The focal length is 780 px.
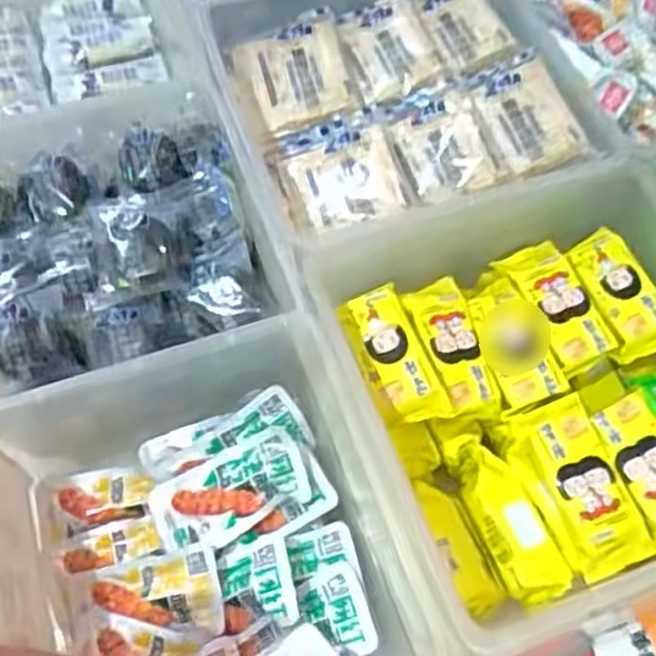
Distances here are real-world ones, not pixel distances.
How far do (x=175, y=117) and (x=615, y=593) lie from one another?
0.552 m

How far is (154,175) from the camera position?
28.70 inches

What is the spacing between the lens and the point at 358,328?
576 mm

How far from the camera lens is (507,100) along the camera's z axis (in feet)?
2.120

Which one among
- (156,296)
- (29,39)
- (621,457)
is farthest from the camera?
(29,39)

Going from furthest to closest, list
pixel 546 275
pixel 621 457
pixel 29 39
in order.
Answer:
pixel 29 39, pixel 546 275, pixel 621 457

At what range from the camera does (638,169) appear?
0.598 m

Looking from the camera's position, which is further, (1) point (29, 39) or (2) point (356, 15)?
(1) point (29, 39)

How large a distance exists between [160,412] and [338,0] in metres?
0.408

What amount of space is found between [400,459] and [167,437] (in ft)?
0.746

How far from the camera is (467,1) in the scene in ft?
2.345

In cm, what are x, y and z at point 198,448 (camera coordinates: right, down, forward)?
(-11.1, 10.4, 66.9)

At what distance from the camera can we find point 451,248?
2.011 ft

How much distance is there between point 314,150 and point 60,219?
249 mm

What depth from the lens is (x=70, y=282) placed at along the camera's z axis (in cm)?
67.9

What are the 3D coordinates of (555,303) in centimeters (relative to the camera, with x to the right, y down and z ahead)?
(17.7, -1.9, 60.3)

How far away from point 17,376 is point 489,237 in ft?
1.310

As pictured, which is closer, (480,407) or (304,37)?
(480,407)

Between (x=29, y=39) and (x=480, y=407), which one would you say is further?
(x=29, y=39)

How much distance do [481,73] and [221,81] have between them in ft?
0.814

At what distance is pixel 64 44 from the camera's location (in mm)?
858

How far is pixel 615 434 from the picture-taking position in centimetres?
55.2

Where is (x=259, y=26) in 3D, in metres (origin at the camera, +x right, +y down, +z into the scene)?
(-0.063, -0.279, 0.712)
